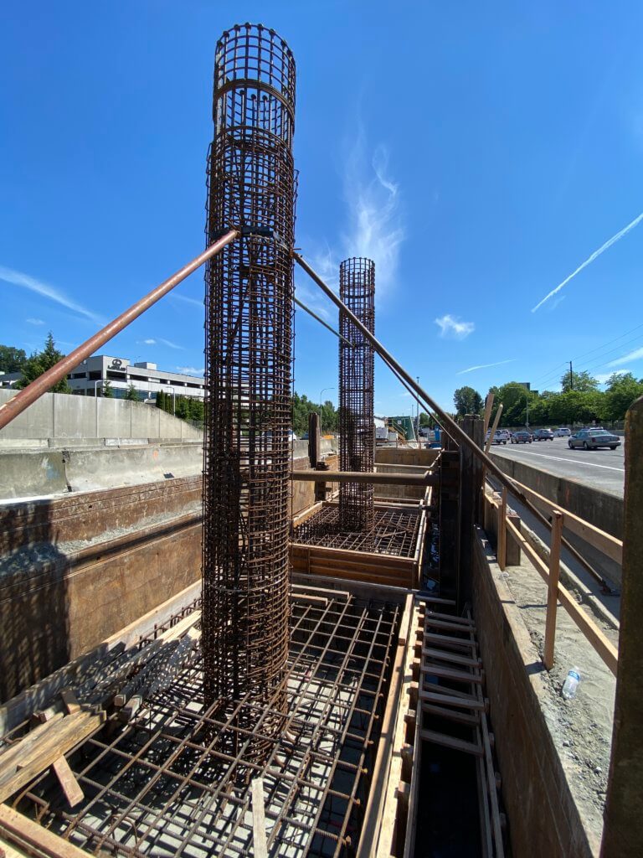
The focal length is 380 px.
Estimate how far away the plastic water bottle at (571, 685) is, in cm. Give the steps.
Edge pixels: (576, 667), (565, 699)
Real size ≈ 23.5 cm
Size in pixels = √((576 - 565)² + (699 - 667)²) = 34 px
Distance = focal length × real size / size in pixels = 380 × 23.5 / 34 = 262.6 cm
